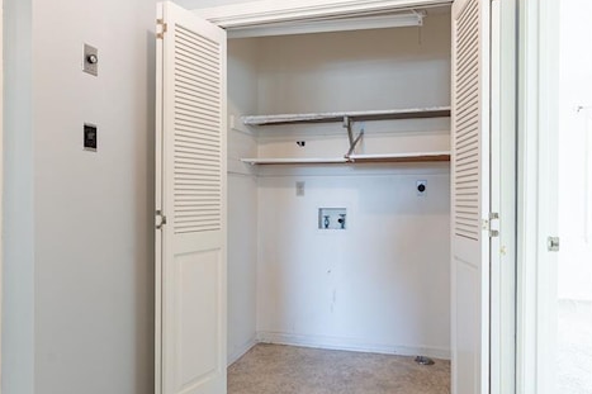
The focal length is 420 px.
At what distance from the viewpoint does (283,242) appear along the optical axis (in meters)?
3.64

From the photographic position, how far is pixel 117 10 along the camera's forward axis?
2.05m

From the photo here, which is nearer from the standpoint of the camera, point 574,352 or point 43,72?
point 43,72

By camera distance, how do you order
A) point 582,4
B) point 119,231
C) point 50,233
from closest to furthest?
point 50,233 < point 119,231 < point 582,4

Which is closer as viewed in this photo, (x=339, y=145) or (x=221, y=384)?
(x=221, y=384)

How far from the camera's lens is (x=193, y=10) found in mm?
2437

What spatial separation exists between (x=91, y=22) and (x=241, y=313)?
233cm

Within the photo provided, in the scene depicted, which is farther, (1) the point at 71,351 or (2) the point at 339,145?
(2) the point at 339,145

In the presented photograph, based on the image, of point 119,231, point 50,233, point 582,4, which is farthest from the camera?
point 582,4

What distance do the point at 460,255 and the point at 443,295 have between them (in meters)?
1.44

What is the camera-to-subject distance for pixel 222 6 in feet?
7.83

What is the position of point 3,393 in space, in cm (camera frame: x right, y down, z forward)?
(-114, 77, 162)

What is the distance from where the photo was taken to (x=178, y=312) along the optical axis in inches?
84.5

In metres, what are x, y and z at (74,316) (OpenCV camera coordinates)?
(-0.94, 0.51, 1.78)

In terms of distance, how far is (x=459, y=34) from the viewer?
1.99 m

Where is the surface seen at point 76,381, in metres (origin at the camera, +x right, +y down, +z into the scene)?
(-0.94, 0.80, 1.78)

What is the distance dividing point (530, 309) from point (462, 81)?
1.07 m

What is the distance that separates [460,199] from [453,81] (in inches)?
23.8

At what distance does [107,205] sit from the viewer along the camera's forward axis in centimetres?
197

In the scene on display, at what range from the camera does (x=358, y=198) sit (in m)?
3.47

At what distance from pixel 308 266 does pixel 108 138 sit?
207cm

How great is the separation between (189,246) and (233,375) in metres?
1.23

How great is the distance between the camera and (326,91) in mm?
3653
